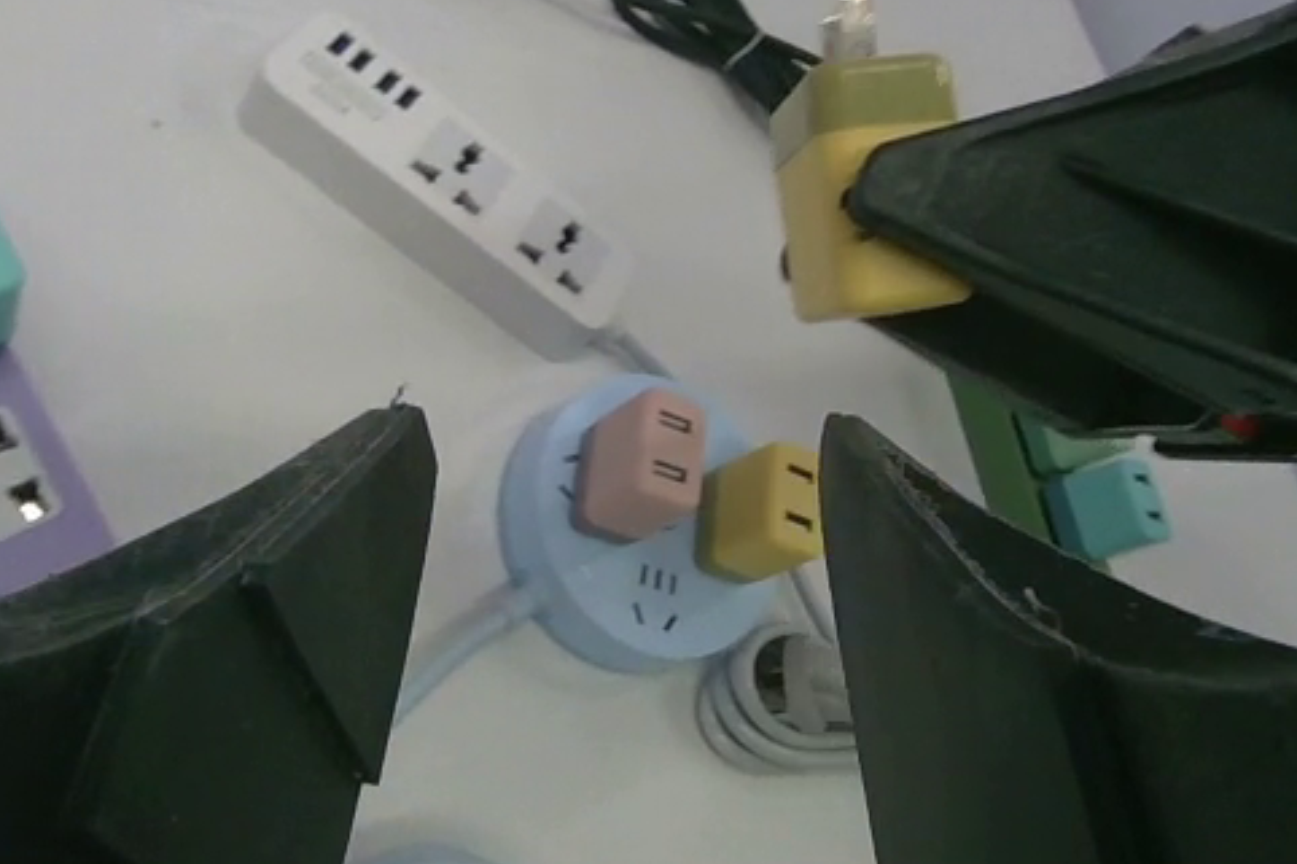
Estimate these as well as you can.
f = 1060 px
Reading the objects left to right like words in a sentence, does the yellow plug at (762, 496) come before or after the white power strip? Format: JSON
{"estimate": "after"}
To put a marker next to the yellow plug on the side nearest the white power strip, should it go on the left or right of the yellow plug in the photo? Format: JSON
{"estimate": "left"}
